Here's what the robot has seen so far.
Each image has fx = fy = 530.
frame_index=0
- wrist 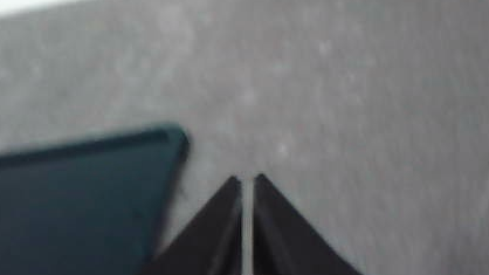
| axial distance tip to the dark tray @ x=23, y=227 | 20.0 cm. |
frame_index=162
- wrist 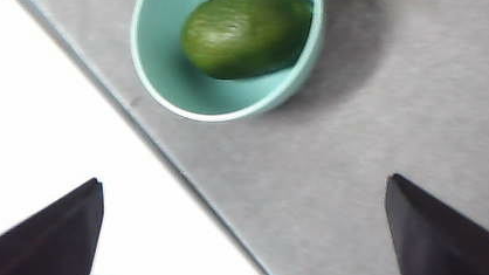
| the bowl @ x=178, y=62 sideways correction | Left: 4.4 cm. |
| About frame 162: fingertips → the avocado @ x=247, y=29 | 18.5 cm. |
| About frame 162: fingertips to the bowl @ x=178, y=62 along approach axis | 21.7 cm. |
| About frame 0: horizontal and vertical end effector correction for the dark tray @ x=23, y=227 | Left: 15.4 cm and down: 16.6 cm. |
